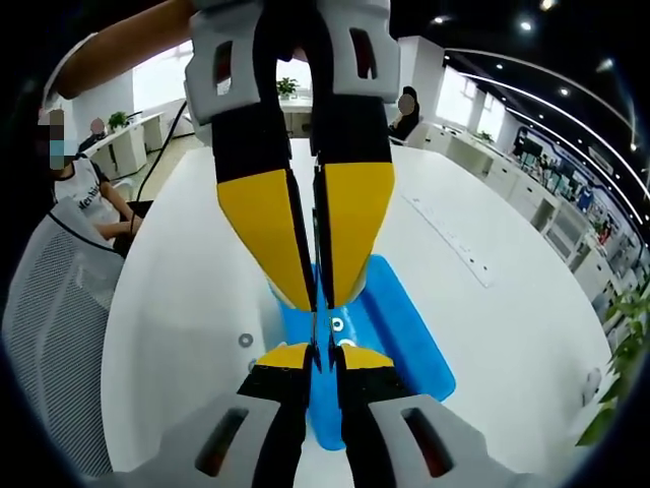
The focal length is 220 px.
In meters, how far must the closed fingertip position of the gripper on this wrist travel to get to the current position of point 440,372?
0.108

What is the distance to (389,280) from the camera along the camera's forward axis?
22.2 centimetres

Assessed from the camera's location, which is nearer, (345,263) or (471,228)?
(345,263)

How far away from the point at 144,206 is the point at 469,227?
43.76 inches

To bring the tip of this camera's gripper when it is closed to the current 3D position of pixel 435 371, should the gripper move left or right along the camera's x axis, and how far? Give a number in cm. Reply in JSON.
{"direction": "right", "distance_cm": 9.3}

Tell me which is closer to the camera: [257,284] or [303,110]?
[257,284]

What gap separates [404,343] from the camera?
19.6cm

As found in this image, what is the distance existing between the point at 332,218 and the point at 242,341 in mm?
192

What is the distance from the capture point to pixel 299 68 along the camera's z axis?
257.3cm

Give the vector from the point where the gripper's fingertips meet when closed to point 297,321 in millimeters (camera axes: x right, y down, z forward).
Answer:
(-36, 15, 91)

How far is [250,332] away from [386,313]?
0.490ft

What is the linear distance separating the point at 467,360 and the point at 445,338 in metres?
0.045

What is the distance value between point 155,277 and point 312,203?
0.978 ft

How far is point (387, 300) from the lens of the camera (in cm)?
22.5

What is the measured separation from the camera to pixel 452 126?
3731 millimetres

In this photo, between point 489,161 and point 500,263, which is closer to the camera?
point 500,263

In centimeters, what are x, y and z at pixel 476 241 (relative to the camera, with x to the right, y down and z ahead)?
(32.4, -1.6, 38.5)

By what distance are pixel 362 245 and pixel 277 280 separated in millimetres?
28

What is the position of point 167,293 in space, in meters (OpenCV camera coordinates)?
(-0.205, 0.057, 0.215)

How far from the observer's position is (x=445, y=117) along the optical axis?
356.3cm

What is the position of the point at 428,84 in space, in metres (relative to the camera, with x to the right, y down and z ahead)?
(2.010, -3.271, 3.005)

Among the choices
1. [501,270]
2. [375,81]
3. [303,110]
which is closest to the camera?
[375,81]

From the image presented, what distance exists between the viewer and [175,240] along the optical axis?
0.283m

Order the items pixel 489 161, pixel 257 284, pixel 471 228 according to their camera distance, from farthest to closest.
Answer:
pixel 489 161 → pixel 471 228 → pixel 257 284

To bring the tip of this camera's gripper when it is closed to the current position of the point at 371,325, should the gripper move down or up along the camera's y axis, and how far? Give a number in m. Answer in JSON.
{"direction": "down", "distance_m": 0.024}

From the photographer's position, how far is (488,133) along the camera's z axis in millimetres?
3690

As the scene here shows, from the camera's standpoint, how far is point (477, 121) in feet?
11.877
